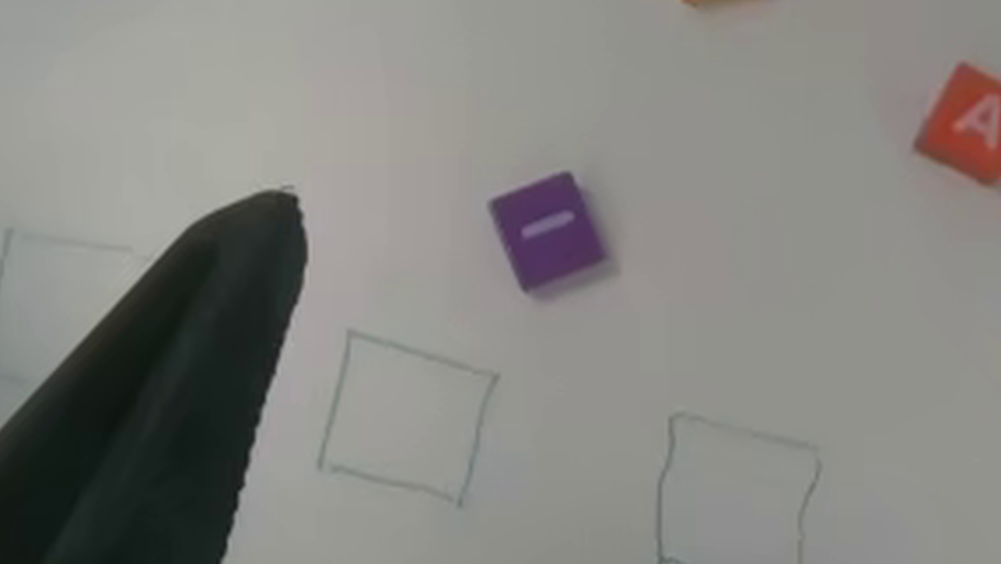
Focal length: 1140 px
Operator: Before I do anything, I need to know how wide the purple block near (544, 222) is. Use a full sentence.
Robot: The purple block near (544, 222) is approximately 3.0 cm in width.
Operator: I want to know how far the purple block near (544, 222) is from the camera. Use a full sentence.
Robot: From where the picture was taken, the purple block near (544, 222) is about 37.2 cm away.
